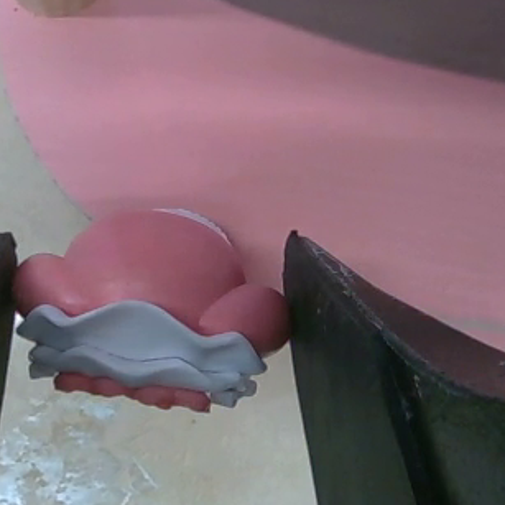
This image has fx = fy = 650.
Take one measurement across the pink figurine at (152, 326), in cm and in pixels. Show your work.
Real size ≈ 3.9 cm
Edge pixels: (152, 211), (152, 405)
Apparent size = 405 − 211 = 194 px
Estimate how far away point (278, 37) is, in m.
0.19
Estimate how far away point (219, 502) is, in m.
0.34
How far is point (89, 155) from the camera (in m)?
0.18
